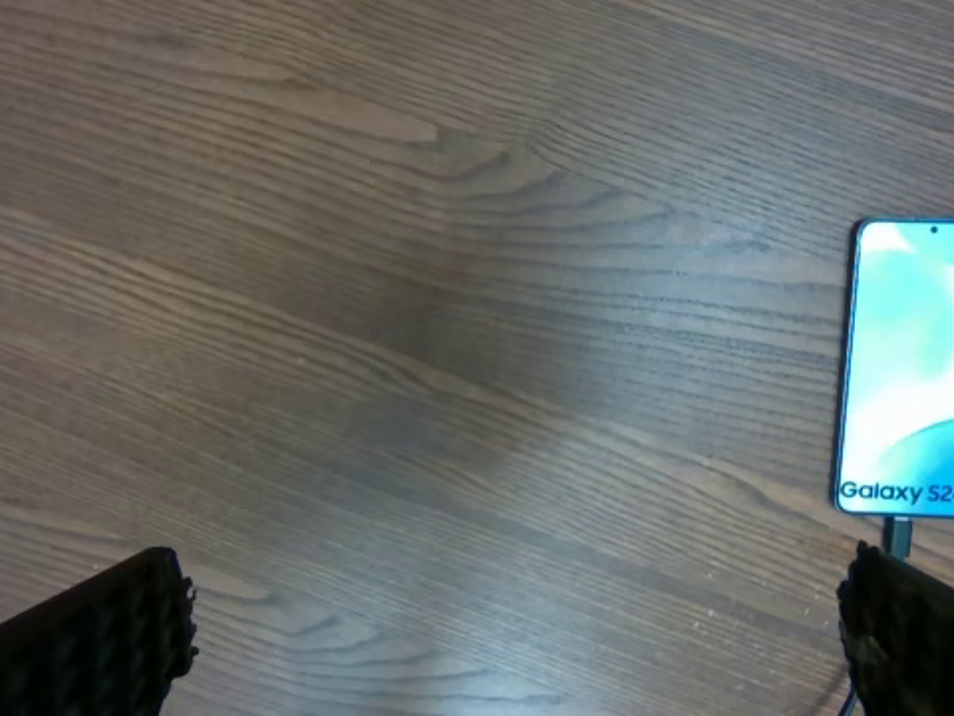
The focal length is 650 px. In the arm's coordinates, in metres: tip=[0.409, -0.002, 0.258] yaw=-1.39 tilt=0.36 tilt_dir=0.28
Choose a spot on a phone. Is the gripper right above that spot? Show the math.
Phone: at (931, 261)
Spot straight below the gripper: (513, 375)
Gap right in the image ≈ 0.214 m
Gap up in the image ≈ 0.064 m
Image right, in the arm's axes = (cos(yaw), sin(yaw)) = (cos(-1.39), sin(-1.39)) = (0.180, -0.984)
Image up, in the arm's axes = (-sin(yaw), cos(yaw)) = (0.984, 0.180)
Move = gap right × image right + gap up × image up = 0.214 × (0.180, -0.984) + 0.064 × (0.984, 0.180) = (0.101, -0.199) m
Goal = tip + move = (0.409, -0.002) + (0.101, -0.199) = (0.510, -0.201) m
Distance to move = √(0.101² + (-0.199)²) = 0.223 m
Lined up (within 0.02 m)? 0.223 ≥ 0.02, so no
